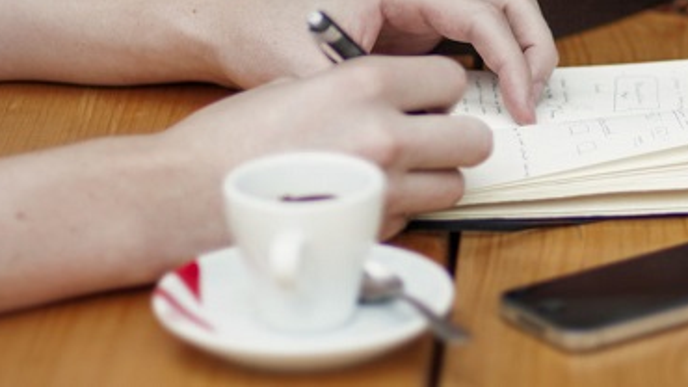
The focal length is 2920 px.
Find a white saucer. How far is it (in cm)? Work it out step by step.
Pixel: (248, 343)
Opposite edges: (151, 309), (449, 309)
Size in pixels = 449 - 151 = 298 px
Real size ≈ 11.0 cm
Distance = focal length * real size / size in pixels = 2920 * 11.0 / 298 = 107.8 cm
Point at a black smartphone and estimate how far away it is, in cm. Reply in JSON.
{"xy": [644, 294], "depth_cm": 111.6}
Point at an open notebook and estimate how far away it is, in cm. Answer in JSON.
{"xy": [599, 146], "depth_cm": 120.4}
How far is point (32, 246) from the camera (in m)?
1.103
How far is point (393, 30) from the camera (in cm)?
130.6
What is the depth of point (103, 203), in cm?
111.5
